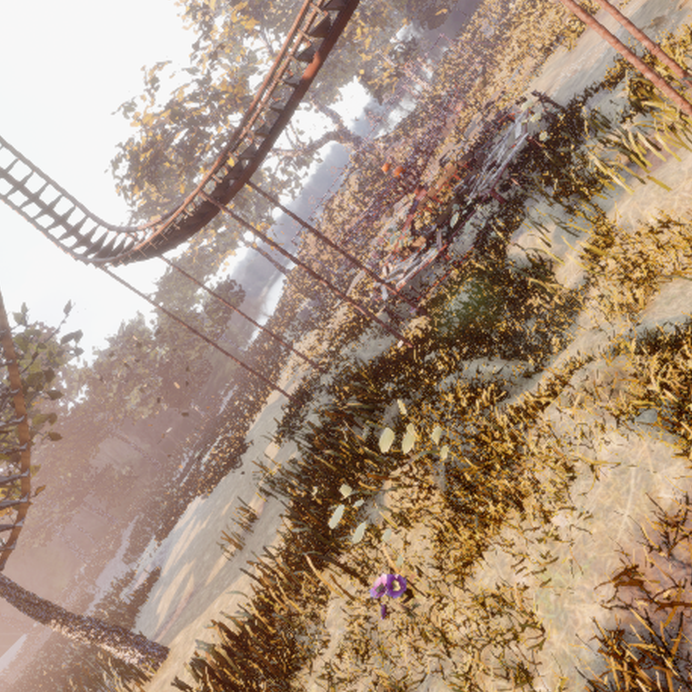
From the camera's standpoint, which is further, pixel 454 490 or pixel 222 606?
pixel 222 606

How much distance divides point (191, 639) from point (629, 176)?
1916 centimetres

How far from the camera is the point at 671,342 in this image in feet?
25.5

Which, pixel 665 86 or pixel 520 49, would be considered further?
pixel 520 49

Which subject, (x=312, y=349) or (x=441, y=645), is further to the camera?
(x=312, y=349)

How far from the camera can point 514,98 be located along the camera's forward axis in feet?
94.7

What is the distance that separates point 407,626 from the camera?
8.17m

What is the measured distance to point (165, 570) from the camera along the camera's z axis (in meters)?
28.7

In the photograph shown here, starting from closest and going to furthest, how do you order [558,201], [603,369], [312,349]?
1. [603,369]
2. [558,201]
3. [312,349]

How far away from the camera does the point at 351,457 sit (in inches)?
579

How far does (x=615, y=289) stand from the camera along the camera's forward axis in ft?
36.3

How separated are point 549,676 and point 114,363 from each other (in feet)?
223

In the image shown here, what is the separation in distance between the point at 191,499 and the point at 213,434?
44.2 feet

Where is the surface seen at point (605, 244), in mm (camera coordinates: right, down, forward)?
(6023, -2441, 11511)

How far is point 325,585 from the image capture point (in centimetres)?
1161

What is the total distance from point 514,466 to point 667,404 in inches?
96.8

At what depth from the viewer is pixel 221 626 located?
12.7 m

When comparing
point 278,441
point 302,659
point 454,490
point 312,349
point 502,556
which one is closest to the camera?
point 502,556

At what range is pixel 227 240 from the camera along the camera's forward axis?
70.6 m

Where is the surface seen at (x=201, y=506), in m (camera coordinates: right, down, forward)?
(-9.16, 9.95, 31.01)

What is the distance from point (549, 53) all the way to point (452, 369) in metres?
25.4

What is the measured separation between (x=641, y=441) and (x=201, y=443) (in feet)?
164

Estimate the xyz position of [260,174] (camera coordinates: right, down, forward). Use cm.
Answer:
(-1350, -2707, 7283)
